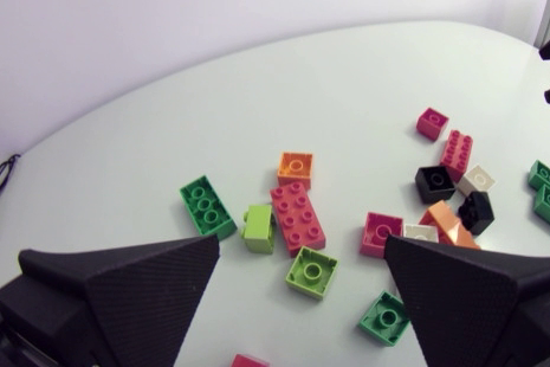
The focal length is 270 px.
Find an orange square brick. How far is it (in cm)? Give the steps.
Location: (295, 167)
Edge pixels: (278, 169), (310, 171)
Span in pixels = √((310 − 278)² + (171 − 169)²) = 32 px
Real span ≈ 3.2 cm
Distance = focal length × real span / span in pixels = 270 × 3.2 / 32 = 27.0 cm
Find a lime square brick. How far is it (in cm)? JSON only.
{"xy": [314, 268], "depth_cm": 19.8}
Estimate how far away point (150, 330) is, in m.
0.06
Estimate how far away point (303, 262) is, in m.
0.21
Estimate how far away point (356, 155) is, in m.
0.29
